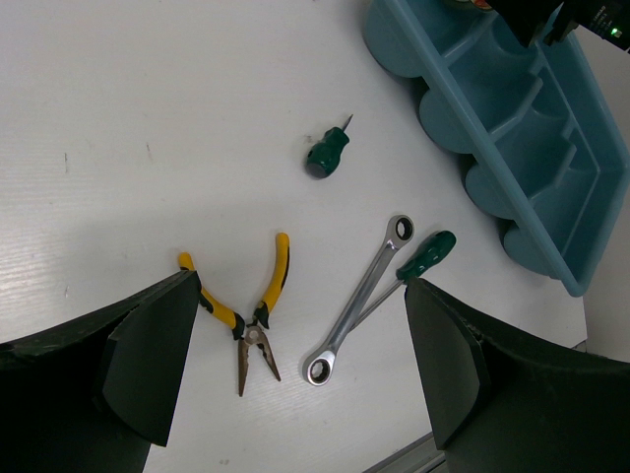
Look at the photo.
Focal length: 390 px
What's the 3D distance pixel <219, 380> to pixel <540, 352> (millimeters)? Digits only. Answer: 340
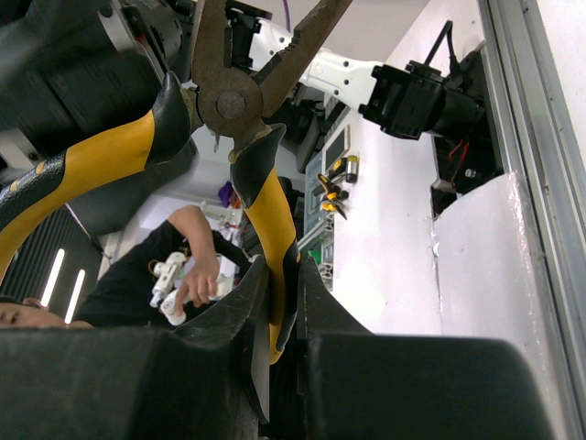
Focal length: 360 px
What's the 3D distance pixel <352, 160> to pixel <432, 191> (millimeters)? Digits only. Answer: 304
